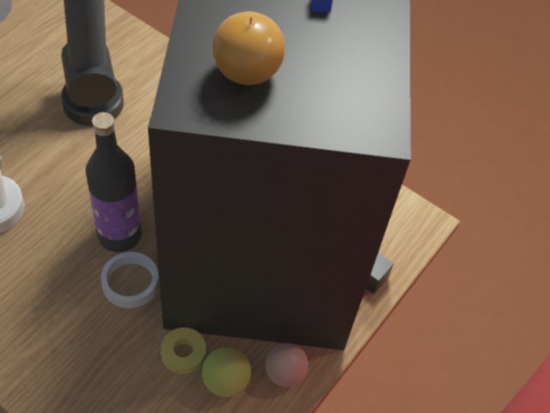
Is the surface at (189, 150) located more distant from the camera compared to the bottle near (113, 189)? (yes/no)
No
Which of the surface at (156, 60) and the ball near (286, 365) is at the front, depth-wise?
ball near (286, 365)
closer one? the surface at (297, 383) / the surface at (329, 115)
surface at (329, 115)
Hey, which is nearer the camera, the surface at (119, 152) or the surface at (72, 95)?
surface at (119, 152)
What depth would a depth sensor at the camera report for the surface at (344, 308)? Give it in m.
1.21
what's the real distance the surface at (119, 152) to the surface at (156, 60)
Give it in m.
0.48
